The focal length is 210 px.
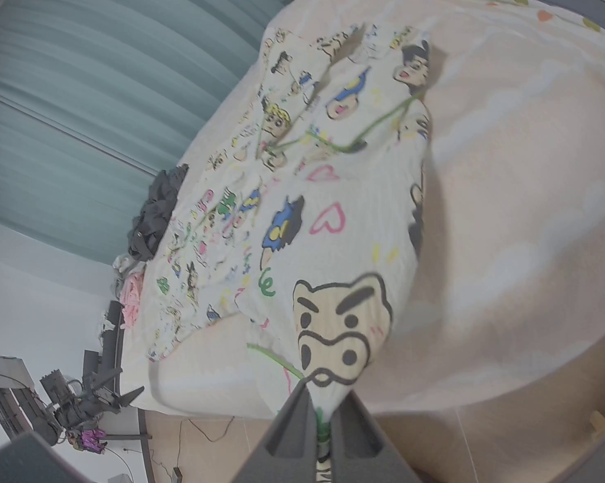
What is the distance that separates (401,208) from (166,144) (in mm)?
1909

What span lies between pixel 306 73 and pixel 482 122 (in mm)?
250

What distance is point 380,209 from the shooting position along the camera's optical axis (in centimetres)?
9.2

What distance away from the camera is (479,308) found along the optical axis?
0.247ft

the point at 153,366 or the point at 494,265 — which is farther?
the point at 153,366

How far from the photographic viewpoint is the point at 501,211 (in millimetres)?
77

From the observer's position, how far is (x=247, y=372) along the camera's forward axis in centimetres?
16.3

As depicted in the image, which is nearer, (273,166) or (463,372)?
(463,372)

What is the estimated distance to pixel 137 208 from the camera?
1763mm

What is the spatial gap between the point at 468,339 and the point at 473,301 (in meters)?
0.020

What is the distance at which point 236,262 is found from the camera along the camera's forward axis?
0.219m

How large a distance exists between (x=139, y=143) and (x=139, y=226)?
1211mm

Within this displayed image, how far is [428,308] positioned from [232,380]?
18.9cm

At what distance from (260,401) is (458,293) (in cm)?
18.4

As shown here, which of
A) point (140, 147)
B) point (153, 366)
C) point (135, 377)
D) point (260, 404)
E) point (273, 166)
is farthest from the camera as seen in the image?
point (140, 147)

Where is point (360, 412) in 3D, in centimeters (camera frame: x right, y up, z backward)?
(1.8, -5.6, -5.4)

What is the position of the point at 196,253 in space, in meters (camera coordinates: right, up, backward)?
(-0.166, -0.016, -0.316)

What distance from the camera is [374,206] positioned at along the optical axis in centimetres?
9.6

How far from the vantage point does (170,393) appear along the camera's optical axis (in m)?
0.292

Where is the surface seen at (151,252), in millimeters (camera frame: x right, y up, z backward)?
(-568, -28, -707)

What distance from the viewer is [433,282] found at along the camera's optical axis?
9.2 cm

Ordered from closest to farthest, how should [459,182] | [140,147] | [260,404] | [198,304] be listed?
[459,182] < [260,404] < [198,304] < [140,147]

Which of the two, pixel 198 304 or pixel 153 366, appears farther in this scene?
pixel 153 366
